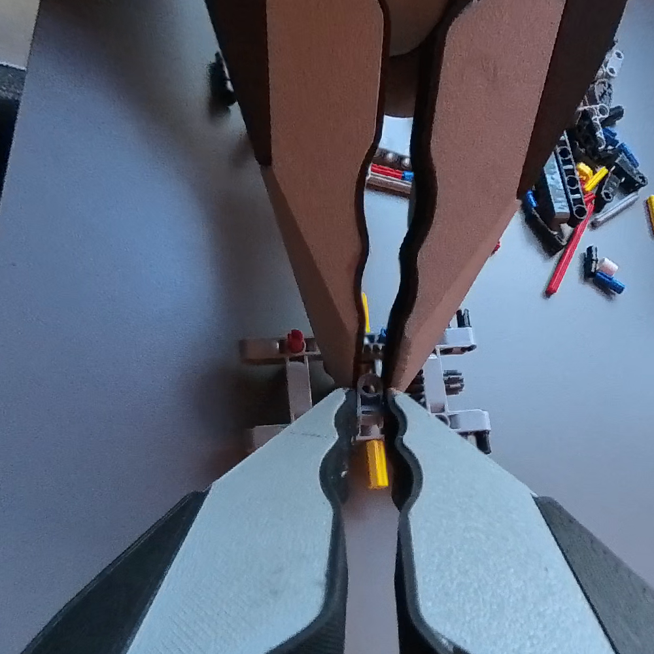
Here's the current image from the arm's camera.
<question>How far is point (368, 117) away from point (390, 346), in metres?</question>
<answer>Roughly 0.054 m</answer>
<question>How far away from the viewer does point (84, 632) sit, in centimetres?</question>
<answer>Roughly 6.6 cm</answer>
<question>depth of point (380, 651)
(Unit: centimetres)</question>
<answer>Roughly 16.1 cm</answer>
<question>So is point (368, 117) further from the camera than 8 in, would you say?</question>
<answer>No</answer>
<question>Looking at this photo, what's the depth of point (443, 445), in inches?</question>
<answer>Roughly 4.1 in</answer>
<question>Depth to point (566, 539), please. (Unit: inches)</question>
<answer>Roughly 3.0 in</answer>
